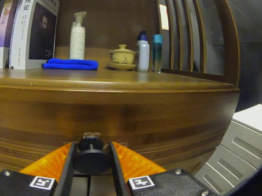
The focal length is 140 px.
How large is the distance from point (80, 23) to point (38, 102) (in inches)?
13.05

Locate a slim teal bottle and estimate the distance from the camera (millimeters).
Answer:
(157,47), 421 millimeters

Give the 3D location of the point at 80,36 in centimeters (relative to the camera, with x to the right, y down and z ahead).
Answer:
(-12.9, -19.4, 33.0)

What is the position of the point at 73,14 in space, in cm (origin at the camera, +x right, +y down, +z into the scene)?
(-18.5, -34.6, 38.1)

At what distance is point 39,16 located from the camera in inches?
8.92

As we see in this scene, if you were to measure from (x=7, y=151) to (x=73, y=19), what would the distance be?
49.4 cm

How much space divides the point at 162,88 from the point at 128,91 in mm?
44

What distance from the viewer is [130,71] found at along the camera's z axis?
1.180 feet

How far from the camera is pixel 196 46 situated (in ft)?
1.062

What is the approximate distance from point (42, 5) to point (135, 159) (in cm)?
40.6

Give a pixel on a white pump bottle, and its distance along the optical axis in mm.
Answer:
(77,36), 324 mm

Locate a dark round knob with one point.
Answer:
[91, 154]

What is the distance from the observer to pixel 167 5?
0.383 meters

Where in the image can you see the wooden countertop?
(113, 77)

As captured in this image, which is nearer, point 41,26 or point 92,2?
point 41,26

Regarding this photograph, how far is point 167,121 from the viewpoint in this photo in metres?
0.178

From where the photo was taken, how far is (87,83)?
0.140 metres

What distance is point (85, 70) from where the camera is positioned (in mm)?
303

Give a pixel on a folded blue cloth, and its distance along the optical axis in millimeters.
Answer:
(70, 64), 304 millimeters

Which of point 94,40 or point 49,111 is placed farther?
point 94,40

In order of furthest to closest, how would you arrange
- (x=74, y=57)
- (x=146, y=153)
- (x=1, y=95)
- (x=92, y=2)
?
(x=92, y=2)
(x=74, y=57)
(x=146, y=153)
(x=1, y=95)

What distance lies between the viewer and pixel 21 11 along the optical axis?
17.7cm
